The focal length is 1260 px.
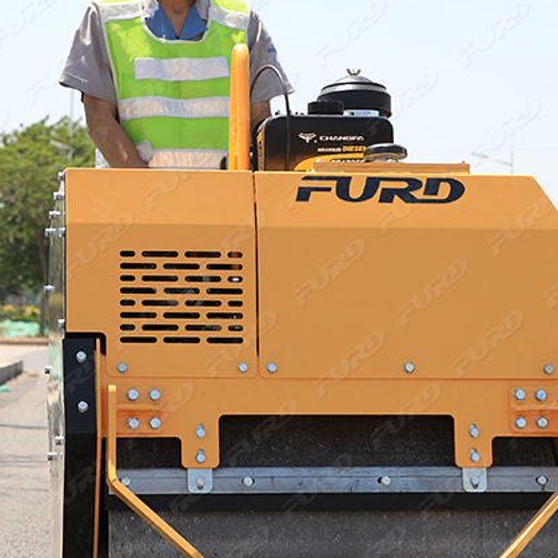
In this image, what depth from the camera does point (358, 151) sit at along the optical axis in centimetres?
419

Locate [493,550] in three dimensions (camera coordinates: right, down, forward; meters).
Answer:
(0.59, 0.74, 3.43)

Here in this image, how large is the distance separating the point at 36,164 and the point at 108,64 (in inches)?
1855

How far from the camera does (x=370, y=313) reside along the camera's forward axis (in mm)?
3439

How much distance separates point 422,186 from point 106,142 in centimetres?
137

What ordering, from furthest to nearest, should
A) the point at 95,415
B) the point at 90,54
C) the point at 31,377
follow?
1. the point at 31,377
2. the point at 90,54
3. the point at 95,415

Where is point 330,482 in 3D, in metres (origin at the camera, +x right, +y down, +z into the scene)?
(0.14, 0.55, 3.43)

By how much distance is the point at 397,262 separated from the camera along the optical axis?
3443mm

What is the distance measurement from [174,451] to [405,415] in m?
0.65

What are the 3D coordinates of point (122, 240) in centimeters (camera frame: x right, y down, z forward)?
(-42, -10, 337)

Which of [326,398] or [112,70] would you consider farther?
[112,70]

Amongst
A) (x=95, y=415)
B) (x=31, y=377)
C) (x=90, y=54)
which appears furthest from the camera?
(x=31, y=377)

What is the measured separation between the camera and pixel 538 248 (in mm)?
3491

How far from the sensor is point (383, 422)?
3506 mm

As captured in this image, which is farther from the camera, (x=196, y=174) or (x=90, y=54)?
(x=90, y=54)

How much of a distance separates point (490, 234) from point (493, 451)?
0.61 m

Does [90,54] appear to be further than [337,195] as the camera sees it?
Yes

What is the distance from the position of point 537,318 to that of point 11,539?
4.09m

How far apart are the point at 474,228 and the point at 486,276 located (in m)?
0.14

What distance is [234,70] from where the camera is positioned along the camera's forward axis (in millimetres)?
4101

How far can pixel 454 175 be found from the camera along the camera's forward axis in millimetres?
3554

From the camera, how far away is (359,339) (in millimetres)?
3430

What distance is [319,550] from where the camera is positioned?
3414 millimetres
